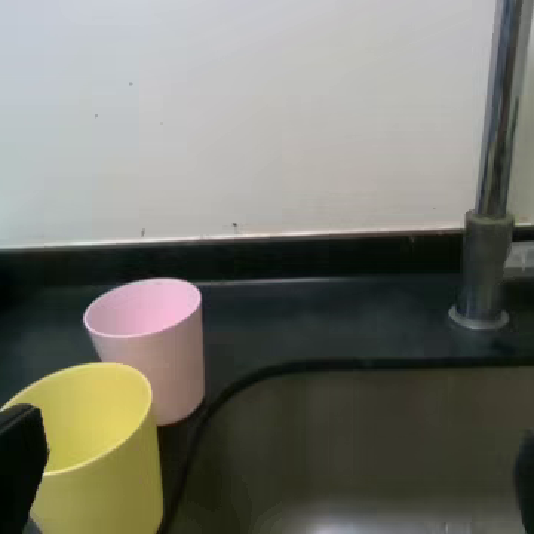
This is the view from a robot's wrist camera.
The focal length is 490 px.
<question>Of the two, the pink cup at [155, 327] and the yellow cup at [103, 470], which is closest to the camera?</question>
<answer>The yellow cup.</answer>
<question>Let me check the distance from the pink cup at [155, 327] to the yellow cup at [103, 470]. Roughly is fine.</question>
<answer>Approx. 16 cm.</answer>
